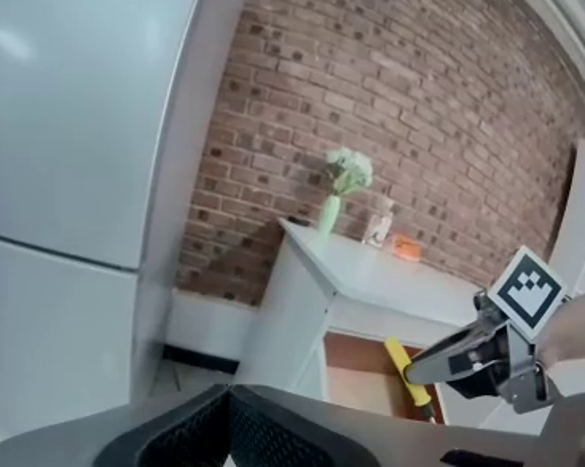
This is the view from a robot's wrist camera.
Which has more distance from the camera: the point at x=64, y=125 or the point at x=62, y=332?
Looking at the point at x=62, y=332 and the point at x=64, y=125, the one further back is the point at x=62, y=332.
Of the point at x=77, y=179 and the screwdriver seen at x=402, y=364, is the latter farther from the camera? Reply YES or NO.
YES.
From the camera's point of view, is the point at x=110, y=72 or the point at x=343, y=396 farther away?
Comparing the point at x=110, y=72 and the point at x=343, y=396, the more distant object is the point at x=343, y=396.
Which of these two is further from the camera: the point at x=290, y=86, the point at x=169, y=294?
Depth comparison of the point at x=290, y=86 and the point at x=169, y=294: the farther is the point at x=290, y=86.
